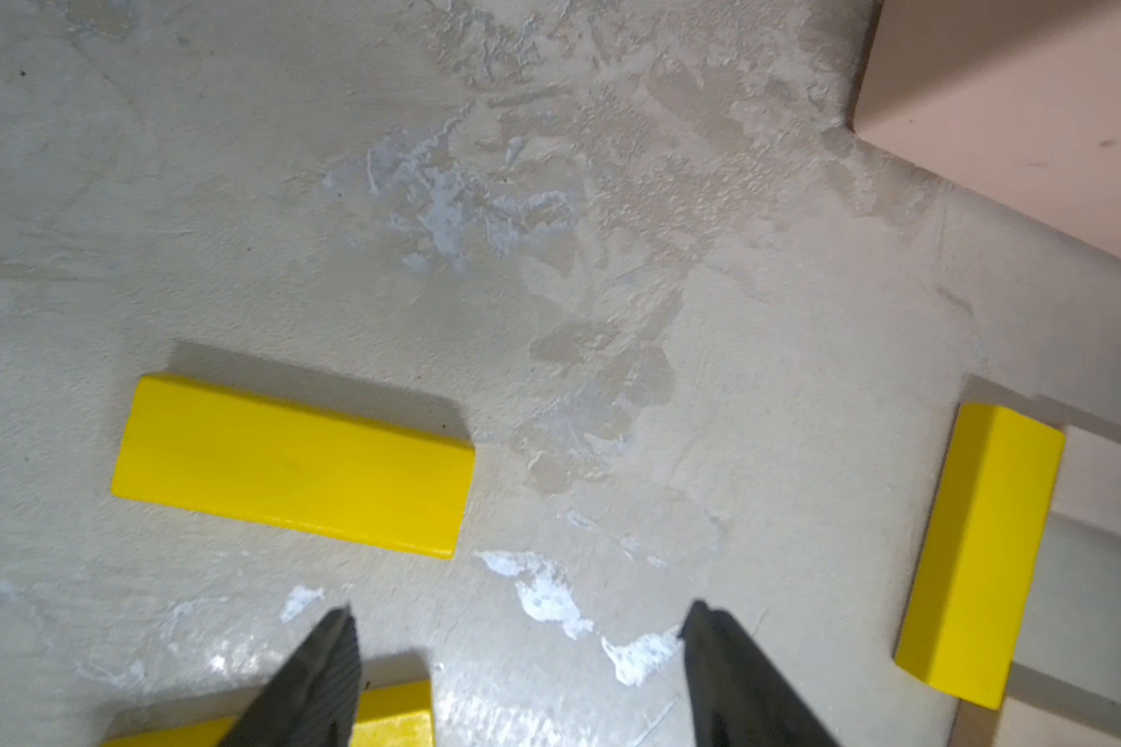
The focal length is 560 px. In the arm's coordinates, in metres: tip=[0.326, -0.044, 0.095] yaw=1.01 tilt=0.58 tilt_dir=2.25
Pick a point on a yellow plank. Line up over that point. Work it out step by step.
Yellow plank: pixel (221, 451)
Where the gripper would land: (489, 517)
Offset right in the image: about -0.072 m
Offset up in the image: about 0.023 m
Image right, in the arm's axes = (cos(yaw), sin(yaw)) = (cos(1.01), sin(1.01)) = (0.532, 0.847)
Image up, in the arm's axes = (-sin(yaw), cos(yaw)) = (-0.847, 0.532)
Move = offset right * image right + offset up * image up = -0.072 * (0.532, 0.847) + 0.023 * (-0.847, 0.532) = (-0.058, -0.049) m
New position = tip + move = (0.326, -0.044) + (-0.058, -0.049) = (0.268, -0.093) m
Distance to move = sqrt((-0.058)^2 + (-0.049)^2) = 0.076 m
Lined up before moving (within 0.02 m)? 0.076 >= 0.02, so no
